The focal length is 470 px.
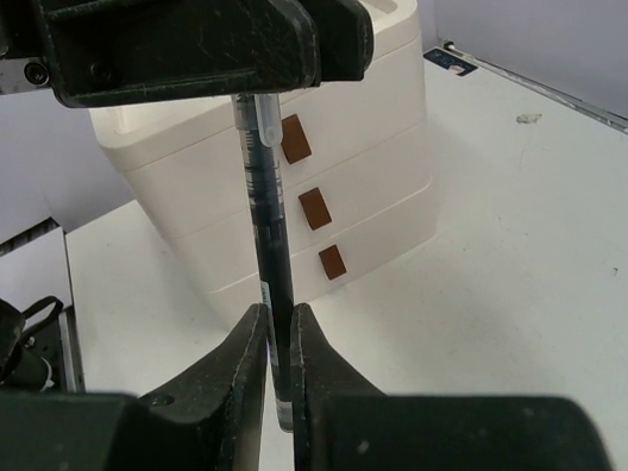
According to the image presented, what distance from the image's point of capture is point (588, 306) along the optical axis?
433 mm

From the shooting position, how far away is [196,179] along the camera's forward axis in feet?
1.226

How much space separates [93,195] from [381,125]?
0.540m

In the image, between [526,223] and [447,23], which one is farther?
[447,23]

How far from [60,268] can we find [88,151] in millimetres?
184

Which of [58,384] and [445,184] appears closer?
[58,384]

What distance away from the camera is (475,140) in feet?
2.086

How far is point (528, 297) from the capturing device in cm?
45.4

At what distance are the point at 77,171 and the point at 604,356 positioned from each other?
2.384 ft

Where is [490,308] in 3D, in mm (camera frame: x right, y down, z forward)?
(172, 72, 455)

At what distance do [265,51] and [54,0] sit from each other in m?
0.065

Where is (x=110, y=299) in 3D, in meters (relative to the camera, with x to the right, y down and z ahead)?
(-0.265, 0.083, 0.593)

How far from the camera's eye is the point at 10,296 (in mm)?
642

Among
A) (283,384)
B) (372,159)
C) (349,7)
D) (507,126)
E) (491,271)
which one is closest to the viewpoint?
(349,7)

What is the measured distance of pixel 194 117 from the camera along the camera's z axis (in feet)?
1.124

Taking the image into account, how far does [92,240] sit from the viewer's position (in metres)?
0.692

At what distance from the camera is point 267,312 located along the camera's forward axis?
14.1 centimetres

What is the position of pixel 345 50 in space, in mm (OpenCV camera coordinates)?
(7, -43, 112)

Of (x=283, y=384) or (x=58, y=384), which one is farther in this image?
(x=58, y=384)

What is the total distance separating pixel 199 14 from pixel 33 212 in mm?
741

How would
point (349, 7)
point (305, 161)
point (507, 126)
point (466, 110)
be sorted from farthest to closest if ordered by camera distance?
point (466, 110)
point (507, 126)
point (305, 161)
point (349, 7)

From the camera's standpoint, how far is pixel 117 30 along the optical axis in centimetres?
12.9
